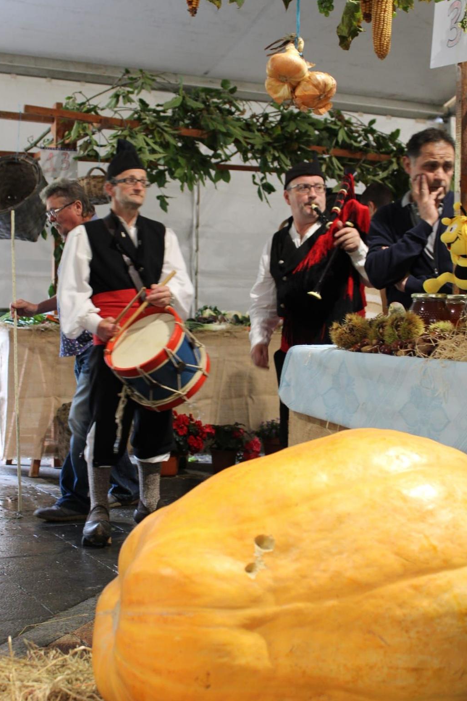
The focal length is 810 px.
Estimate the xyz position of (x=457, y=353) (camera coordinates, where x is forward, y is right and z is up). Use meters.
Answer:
(1.65, 0.46, -0.01)

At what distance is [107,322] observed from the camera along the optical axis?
3611 millimetres

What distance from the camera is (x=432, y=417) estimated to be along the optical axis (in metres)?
1.64

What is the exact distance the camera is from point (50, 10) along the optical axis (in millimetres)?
6465

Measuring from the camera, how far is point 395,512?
1.16 m

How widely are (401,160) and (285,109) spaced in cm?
107

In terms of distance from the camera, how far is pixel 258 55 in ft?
23.8

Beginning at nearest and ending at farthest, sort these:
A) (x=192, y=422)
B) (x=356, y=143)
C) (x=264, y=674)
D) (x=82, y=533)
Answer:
(x=264, y=674)
(x=82, y=533)
(x=192, y=422)
(x=356, y=143)

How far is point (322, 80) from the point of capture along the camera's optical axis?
3.19 meters

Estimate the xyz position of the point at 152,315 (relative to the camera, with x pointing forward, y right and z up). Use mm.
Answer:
(3598, -359, 156)

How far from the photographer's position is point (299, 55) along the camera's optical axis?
328 cm

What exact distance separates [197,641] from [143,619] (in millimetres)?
91

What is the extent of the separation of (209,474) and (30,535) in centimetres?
209

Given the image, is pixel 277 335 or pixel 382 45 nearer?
pixel 382 45

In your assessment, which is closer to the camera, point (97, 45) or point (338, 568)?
point (338, 568)

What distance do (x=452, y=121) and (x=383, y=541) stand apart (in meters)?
7.92

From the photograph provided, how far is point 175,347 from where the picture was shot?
338cm

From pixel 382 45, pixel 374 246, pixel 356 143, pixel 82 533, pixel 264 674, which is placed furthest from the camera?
pixel 356 143

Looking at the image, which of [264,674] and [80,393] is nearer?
[264,674]

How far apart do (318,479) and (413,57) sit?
282 inches

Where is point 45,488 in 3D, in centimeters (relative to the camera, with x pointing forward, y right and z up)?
(525, -121, -89)

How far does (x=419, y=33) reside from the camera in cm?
711

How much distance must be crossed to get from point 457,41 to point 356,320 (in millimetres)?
916
